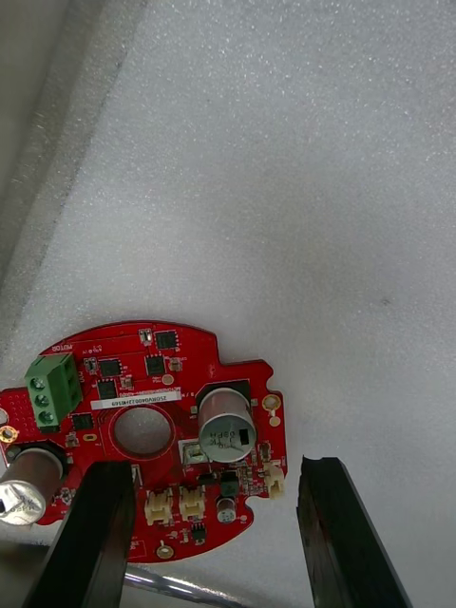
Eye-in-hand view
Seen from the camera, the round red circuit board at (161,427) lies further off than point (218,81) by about 1.3 in.
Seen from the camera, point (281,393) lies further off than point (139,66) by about 1.3 in.
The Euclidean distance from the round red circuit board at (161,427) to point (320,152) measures 3.8 in.
